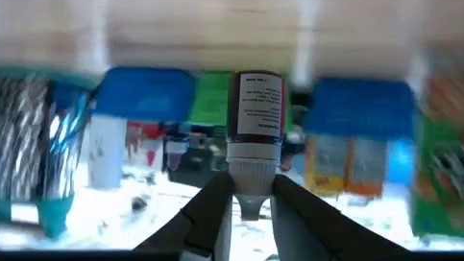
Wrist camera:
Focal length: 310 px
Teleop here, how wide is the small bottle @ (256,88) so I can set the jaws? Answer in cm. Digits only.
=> 1.7
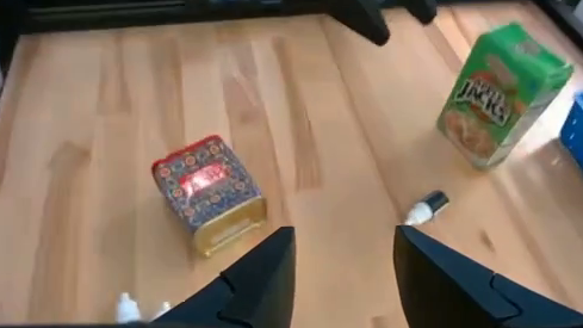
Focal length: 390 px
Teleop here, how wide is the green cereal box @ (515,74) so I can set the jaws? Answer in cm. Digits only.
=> 8.0
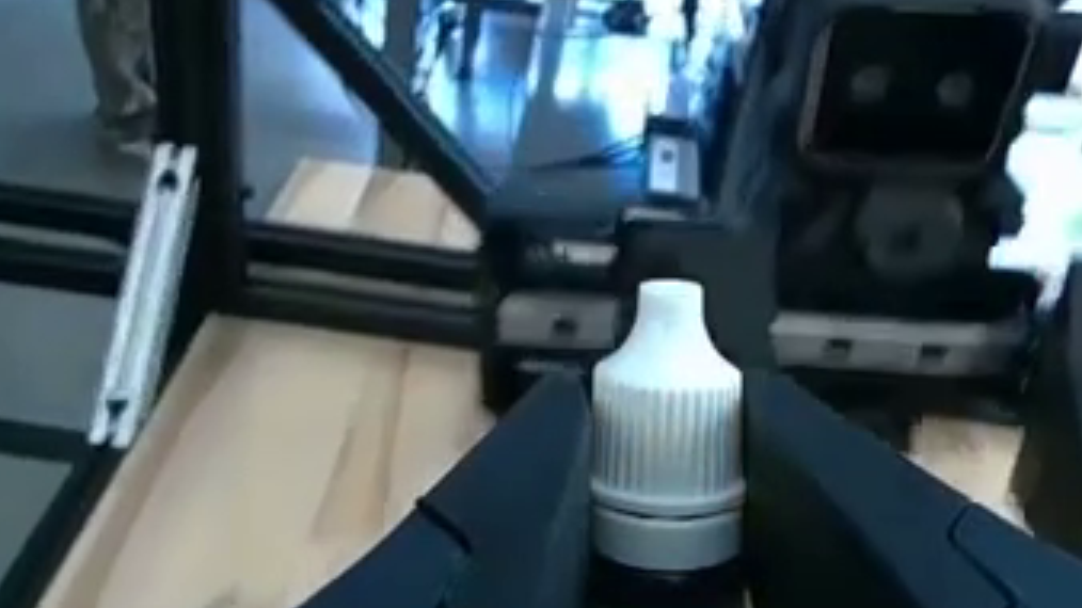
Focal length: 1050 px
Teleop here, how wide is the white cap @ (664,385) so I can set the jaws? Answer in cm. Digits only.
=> 1.3
